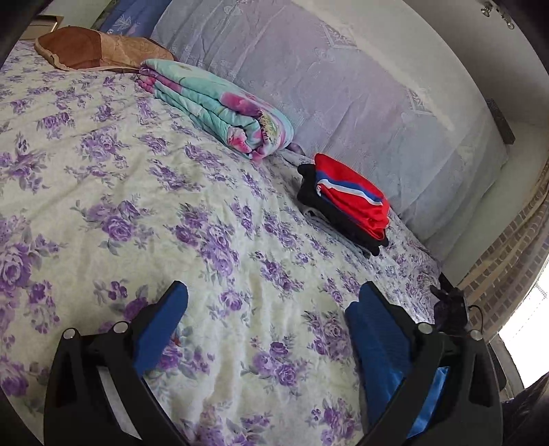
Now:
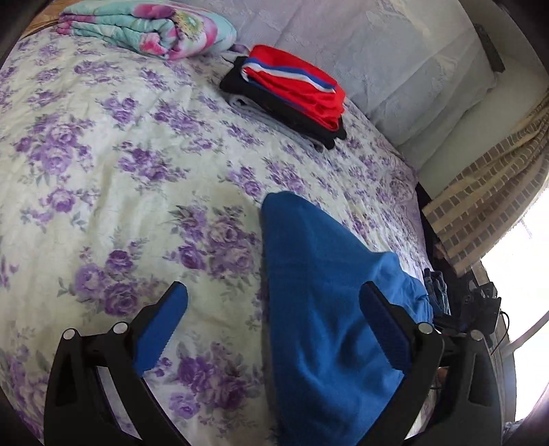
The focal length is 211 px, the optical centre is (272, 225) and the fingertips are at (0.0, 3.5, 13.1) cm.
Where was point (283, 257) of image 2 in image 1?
[372, 345]
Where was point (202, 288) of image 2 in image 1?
[328, 366]
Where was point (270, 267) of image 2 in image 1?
[361, 352]
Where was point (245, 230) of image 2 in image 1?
[342, 328]
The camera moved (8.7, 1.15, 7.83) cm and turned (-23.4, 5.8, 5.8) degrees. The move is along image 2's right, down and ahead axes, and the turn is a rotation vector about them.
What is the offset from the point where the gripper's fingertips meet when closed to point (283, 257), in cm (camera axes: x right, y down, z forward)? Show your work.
In image 1: (372, 345)
Lens distortion: too large to triangulate
Depth by eye ≈ 14.6 cm
Right of the camera = (x − centre x) × depth / focal length = (283 − 272) × 14.6 / 211 = 0.8 cm
Down from the camera = (y − centre y) × depth / focal length = (257 − 225) × 14.6 / 211 = 2.2 cm
From the fingertips = (right, down, depth) − fingertips = (0.8, 2.2, 14.6) − (0.0, 3.5, 13.1) = (0.8, -1.3, 1.5) cm
Between the fingers? no
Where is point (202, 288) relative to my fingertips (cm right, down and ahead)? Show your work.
In image 1: (328, 366)
Lens distortion: too large to triangulate
Depth by eye ≈ 12.3 cm
Right of the camera ≈ -4.4 cm
Down from the camera ≈ 4.0 cm
From the fingertips = (right, down, depth) − fingertips = (-4.4, 4.0, 12.3) − (0.0, 3.5, 13.1) = (-4.4, 0.5, -0.8) cm
Between the fingers? maybe
